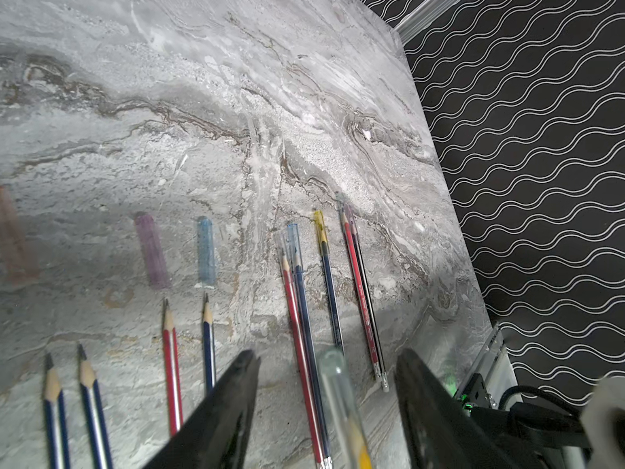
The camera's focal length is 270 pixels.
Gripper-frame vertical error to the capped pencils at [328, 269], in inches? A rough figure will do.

4 in down

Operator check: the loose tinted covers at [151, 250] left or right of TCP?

left

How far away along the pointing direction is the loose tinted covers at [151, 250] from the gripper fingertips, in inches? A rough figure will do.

about 3 in

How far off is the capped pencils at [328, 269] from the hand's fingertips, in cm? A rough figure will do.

about 19 cm

